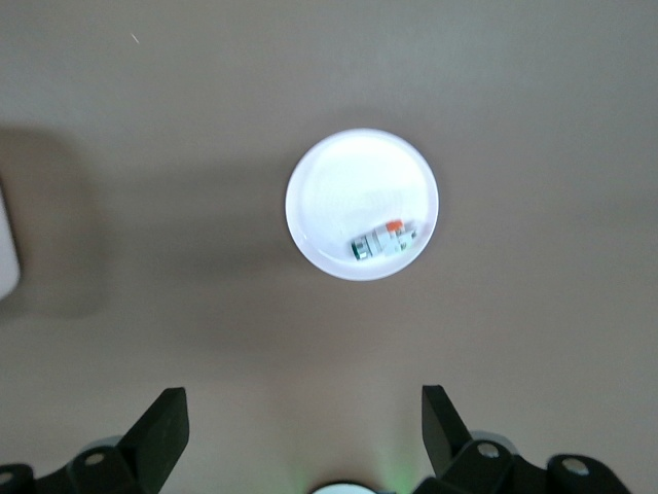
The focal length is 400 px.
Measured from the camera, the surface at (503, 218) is 497 mm away.
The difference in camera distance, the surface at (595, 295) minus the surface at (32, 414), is -86 mm.
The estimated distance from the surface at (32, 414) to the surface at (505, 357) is 721 mm.
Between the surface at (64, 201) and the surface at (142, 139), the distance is 137 mm.
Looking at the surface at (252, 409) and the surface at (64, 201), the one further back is the surface at (252, 409).
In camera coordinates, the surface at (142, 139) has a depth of 477 mm.
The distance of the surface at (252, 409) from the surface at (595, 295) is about 511 mm.
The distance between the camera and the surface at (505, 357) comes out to 561 mm.
